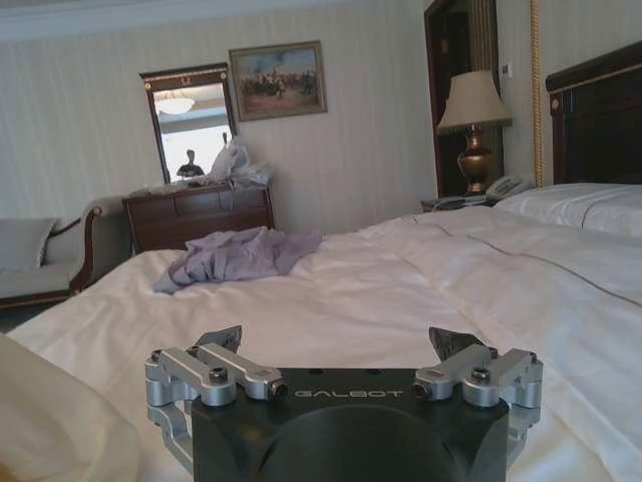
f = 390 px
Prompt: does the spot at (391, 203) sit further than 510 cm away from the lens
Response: No.

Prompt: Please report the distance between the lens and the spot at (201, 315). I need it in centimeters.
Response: ~89.0 cm.

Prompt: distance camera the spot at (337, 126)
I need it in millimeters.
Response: ~3531 mm.

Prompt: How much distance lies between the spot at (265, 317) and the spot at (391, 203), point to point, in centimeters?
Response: ~301.8 cm.

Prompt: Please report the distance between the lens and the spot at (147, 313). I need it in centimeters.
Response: ~95.0 cm.

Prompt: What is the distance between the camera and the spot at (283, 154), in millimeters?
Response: ~3548 mm.

